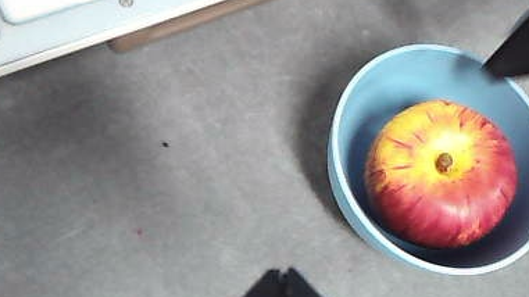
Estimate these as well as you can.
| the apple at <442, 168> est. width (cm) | 7.4 |
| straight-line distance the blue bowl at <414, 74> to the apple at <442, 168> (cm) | 6.3 |
